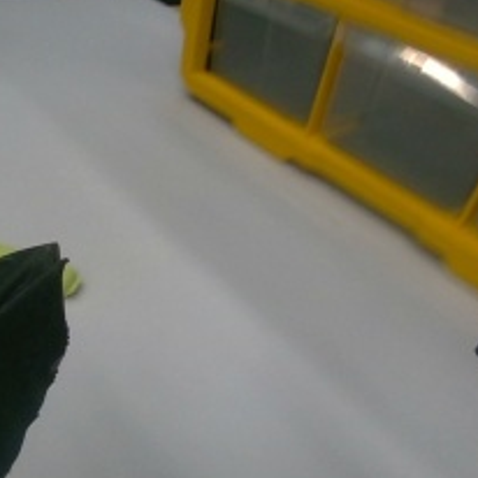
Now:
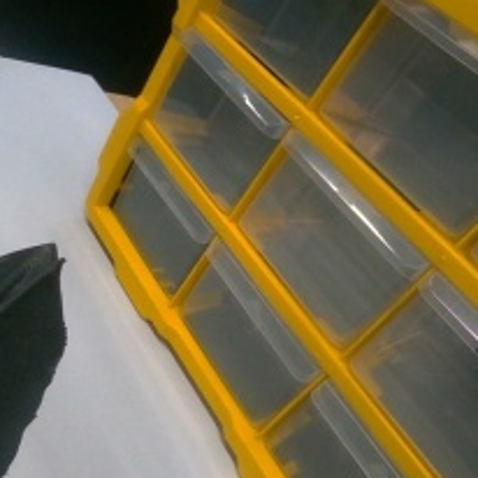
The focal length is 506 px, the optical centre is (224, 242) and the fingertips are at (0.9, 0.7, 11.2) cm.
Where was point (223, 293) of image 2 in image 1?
[370, 81]
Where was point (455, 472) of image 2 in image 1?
out of view
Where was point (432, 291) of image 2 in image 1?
out of view
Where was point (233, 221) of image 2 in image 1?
out of view
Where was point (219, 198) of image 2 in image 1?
out of view
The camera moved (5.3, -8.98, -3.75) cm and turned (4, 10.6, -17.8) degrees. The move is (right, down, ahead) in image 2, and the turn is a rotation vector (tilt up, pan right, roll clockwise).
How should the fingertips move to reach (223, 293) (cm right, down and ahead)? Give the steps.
Match in image 1: (370, 81)
Lens distortion: small
Without the rotation = (370, 81) rotated by (-4, -10.6, 17.8) degrees = (307, 159)
Disparity in y = 159 - 293 = -134 px
Pixels from centre = 159 - 242 = -83 px
Depth = (focal length * move down - pixels from centre * move ahead) / disparity = (506 * (-8.98) - (-83) * (-3.75)) / (-134) = (-4543.88 - 311.25) / (-134) = -4855.13 / (-134) = 36.2 cm
Right of the camera = (x - centre x) * depth / focal length = (223 - 224) * 36.2 / 506 = -0.1 cm
Down from the camera = (y - centre y) * depth / focal length = (293 - 242) * 36.2 / 506 = 3.6 cm
From the fingertips = (right, down, depth) - fingertips = (-0.1, 3.6, 36.2) - (0.9, 0.7, 11.2) = (-1.0, 2.9, 25.0) cm
Between the fingers? no
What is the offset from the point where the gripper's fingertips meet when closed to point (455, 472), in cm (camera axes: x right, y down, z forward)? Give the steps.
Match in image 1: out of view, so can't triangulate
Depth by eye ≈ 26.1 cm
Right of the camera ≈ 12.1 cm
Down from the camera ≈ 11.9 cm
From the fingertips = (right, down, depth) - fingertips = (12.1, 11.9, 26.1) - (0.9, 0.7, 11.2) = (11.2, 11.2, 14.9) cm
Between the fingers? no
